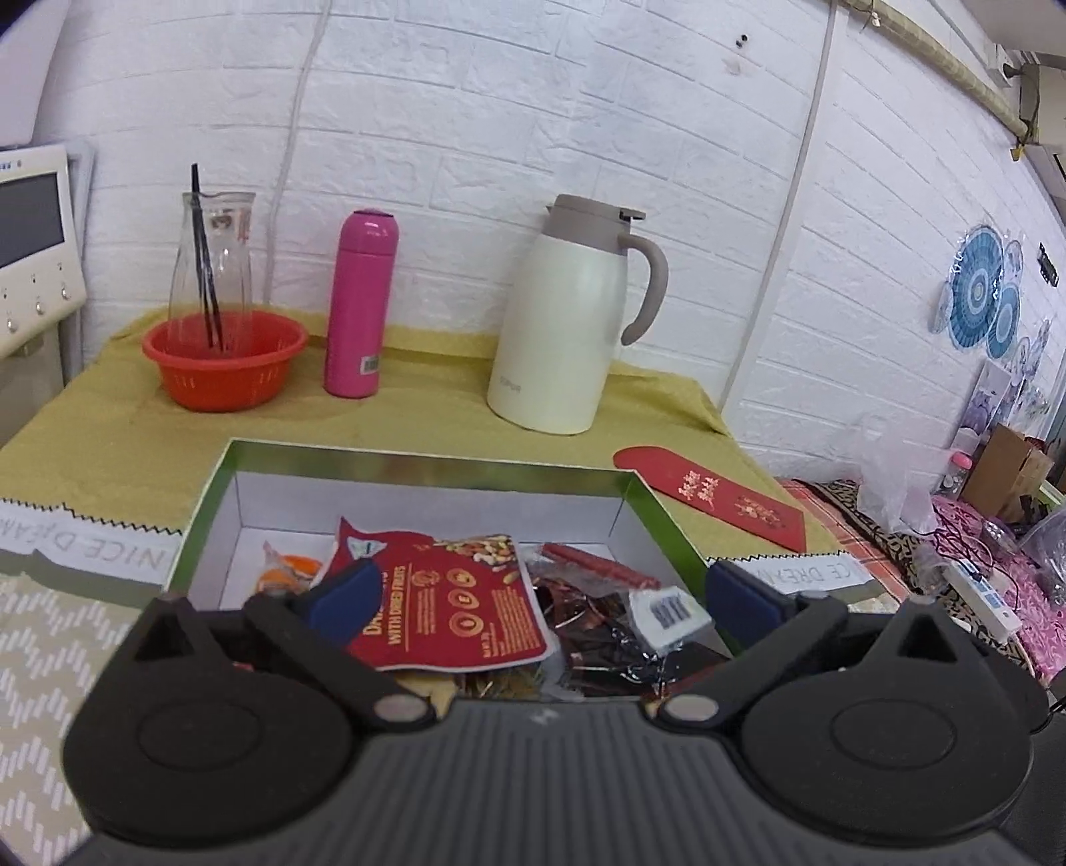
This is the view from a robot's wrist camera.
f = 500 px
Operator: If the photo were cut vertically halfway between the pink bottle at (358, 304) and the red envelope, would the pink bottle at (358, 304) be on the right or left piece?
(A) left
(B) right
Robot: (A) left
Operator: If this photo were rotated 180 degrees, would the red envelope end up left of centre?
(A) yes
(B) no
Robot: (A) yes
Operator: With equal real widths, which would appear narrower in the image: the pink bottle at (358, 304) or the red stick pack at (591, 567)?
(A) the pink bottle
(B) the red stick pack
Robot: (A) the pink bottle
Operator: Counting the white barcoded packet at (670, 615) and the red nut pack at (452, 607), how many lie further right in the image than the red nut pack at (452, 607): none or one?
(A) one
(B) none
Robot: (A) one
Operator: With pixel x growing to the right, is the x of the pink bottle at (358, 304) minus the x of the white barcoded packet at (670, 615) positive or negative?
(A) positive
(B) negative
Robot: (B) negative
